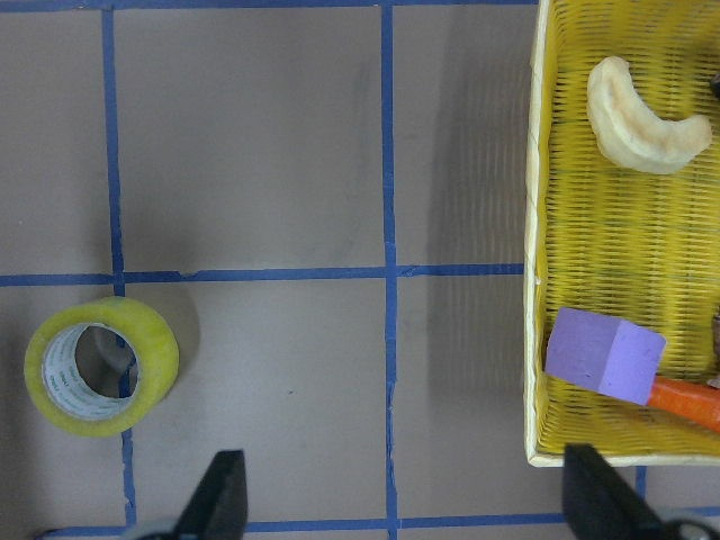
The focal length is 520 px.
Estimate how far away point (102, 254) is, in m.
0.47
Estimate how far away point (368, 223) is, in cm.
46.8
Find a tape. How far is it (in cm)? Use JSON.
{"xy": [61, 394], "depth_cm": 44.2}
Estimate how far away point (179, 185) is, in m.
0.46
